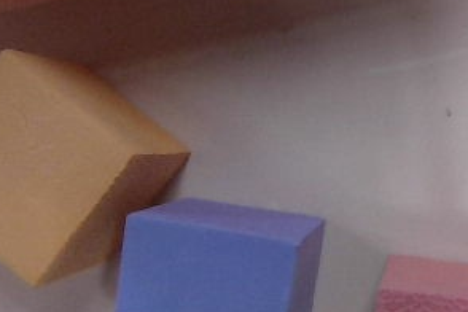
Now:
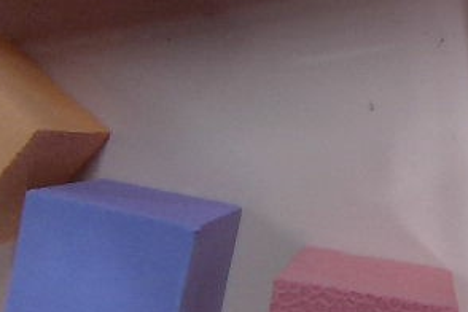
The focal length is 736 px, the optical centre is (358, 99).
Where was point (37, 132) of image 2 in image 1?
[132, 157]
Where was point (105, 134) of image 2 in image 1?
[187, 154]
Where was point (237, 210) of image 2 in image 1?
[322, 222]
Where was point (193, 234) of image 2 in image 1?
[293, 249]
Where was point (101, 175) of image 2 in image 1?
[185, 194]
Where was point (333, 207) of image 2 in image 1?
[416, 214]
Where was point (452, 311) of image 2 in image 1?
out of view
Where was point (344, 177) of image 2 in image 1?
[425, 184]
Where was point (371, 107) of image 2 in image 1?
[448, 113]
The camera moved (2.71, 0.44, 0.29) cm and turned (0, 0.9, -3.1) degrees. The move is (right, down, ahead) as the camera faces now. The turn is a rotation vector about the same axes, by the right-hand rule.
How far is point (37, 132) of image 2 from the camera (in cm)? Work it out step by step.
In image 1: (132, 157)
Lens distortion: small
Corrected for the turn = (132, 157) rotated by (0, -0.9, 3.1) degrees = (116, 145)
Parallax in x = 116 − 37 = 79 px
Pixels from centre = 116 − 358 = -242 px
Depth = (focal length × move right − pixels from centre × move ahead) ÷ parallax = (736 × 2.71 − (-242) × 0.29) ÷ 79 = (1994.56 − (-70.18)) ÷ 79 = 2064.74 ÷ 79 = 26.1 cm
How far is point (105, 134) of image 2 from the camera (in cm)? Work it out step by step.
In image 1: (187, 154)
Lens distortion: small
Corrected for the turn = (187, 154) rotated by (0, -0.9, 3.1) degrees = (172, 145)
Parallax in x = 172 − 105 = 67 px
Pixels from centre = 172 − 358 = -186 px
Depth = (focal length × move right − pixels from centre × move ahead) ÷ parallax = (736 × 2.71 − (-186) × 0.29) ÷ 67 = (1994.56 − (-53.94)) ÷ 67 = 2048.5 ÷ 67 = 30.6 cm
